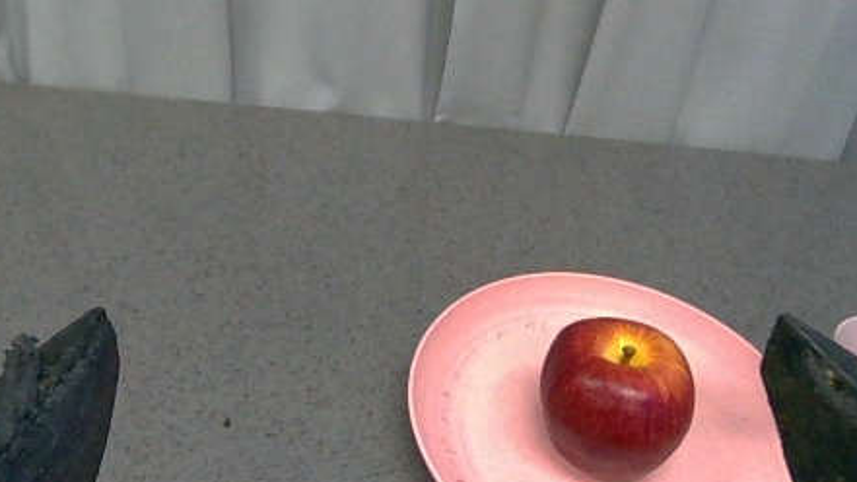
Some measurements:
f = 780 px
Would the apple survive a crop that discards the left half of the image?
[a] yes
[b] no
a
For a grab at the centre of this view, which way should the robot correct to get the apple, left or right?
[a] right
[b] left
a
